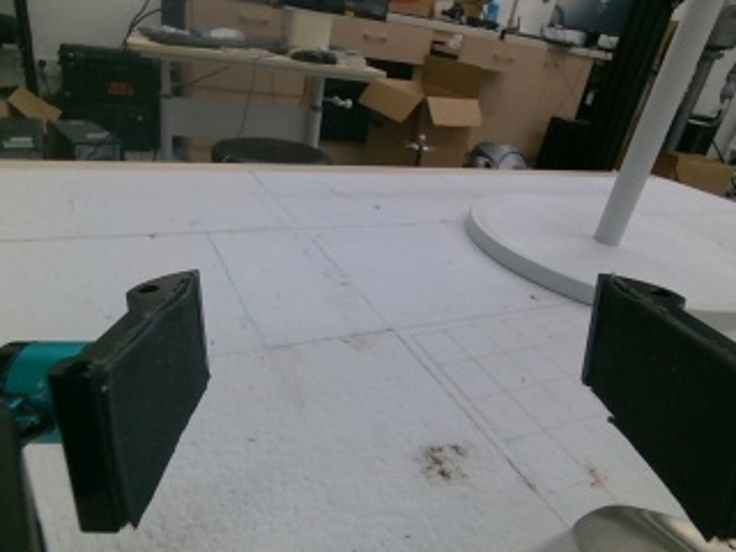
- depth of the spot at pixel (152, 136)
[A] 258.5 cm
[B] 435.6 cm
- [A] 258.5 cm
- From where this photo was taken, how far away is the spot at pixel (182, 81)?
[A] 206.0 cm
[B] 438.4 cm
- [A] 206.0 cm
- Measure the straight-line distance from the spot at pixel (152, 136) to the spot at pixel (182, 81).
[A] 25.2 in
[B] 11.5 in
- [A] 25.2 in
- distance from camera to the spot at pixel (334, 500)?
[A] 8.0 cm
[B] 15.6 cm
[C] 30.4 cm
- [B] 15.6 cm
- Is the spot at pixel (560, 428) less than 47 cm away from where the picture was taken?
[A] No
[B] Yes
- [B] Yes
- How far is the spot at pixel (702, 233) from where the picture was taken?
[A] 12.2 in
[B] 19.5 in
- [B] 19.5 in
